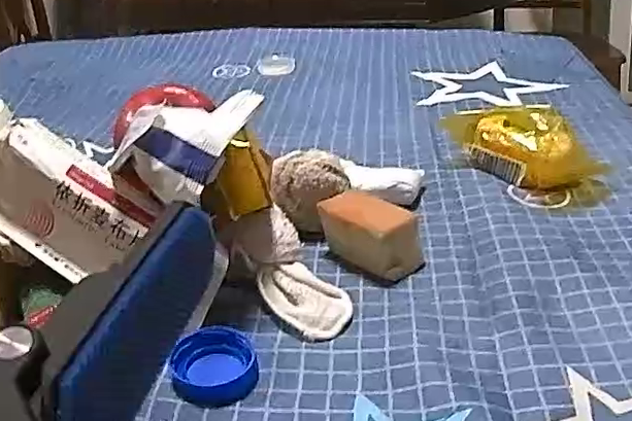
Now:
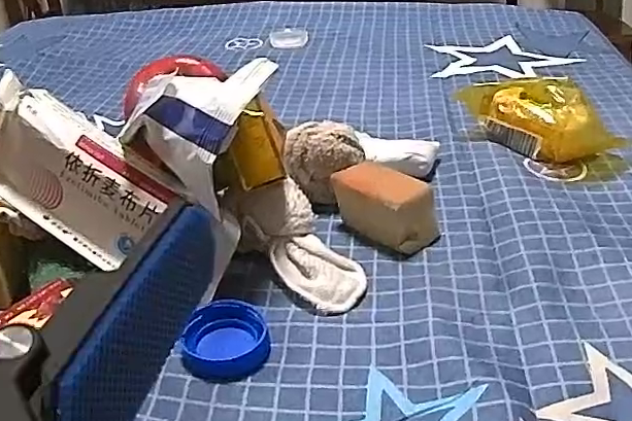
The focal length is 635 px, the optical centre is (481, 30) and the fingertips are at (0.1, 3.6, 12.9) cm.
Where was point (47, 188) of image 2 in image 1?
[39, 217]
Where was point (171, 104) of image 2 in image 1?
[159, 135]
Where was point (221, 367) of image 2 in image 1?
[211, 392]
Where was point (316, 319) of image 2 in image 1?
[303, 345]
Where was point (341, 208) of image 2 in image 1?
[328, 236]
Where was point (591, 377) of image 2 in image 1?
[573, 401]
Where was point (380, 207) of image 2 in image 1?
[366, 235]
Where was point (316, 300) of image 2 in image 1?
[302, 326]
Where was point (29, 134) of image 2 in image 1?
[20, 163]
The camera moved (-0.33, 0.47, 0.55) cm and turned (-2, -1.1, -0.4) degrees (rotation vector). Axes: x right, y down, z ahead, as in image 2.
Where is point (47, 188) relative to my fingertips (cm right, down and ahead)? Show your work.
Same point in image 1: (39, 217)
Lens distortion: too large to triangulate
Depth by eye ≈ 24.7 cm
Right of the camera ≈ -20.9 cm
Down from the camera ≈ 7.7 cm
Offset = (right, down, depth) − fingertips = (-20.9, 7.7, 24.7) − (0.1, 3.6, 12.9) = (-21.0, 4.1, 11.8) cm
Between the fingers? no
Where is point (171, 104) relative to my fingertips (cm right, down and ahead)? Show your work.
Same point in image 1: (159, 135)
Lens distortion: too large to triangulate
Depth by eye ≈ 26.2 cm
Right of the camera ≈ -14.0 cm
Down from the camera ≈ 3.4 cm
Offset = (right, down, depth) − fingertips = (-14.0, 3.4, 26.2) − (0.1, 3.6, 12.9) = (-14.1, -0.2, 13.3) cm
Between the fingers? no
